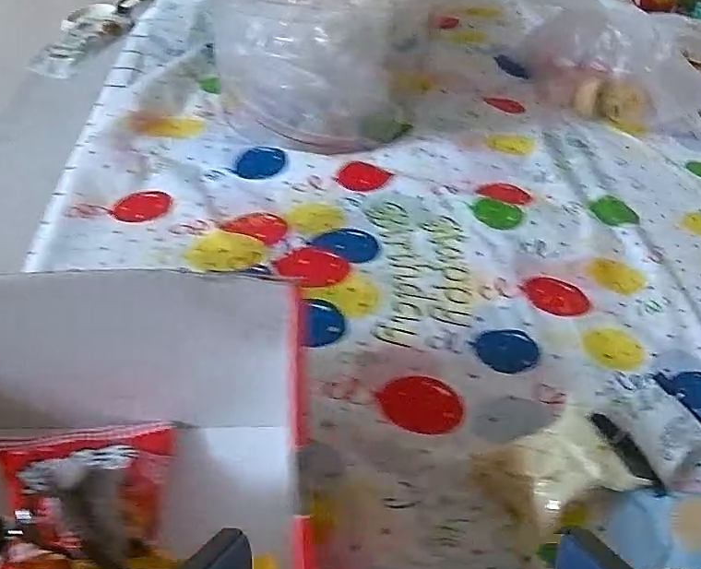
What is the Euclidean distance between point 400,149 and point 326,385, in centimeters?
About 27.7 cm.

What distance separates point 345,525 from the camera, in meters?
About 0.334 m.

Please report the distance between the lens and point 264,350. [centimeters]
About 33.7 cm.

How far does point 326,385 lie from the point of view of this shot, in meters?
About 0.405 m.

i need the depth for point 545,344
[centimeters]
About 44.0 cm.

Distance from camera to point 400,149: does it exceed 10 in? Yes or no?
Yes.

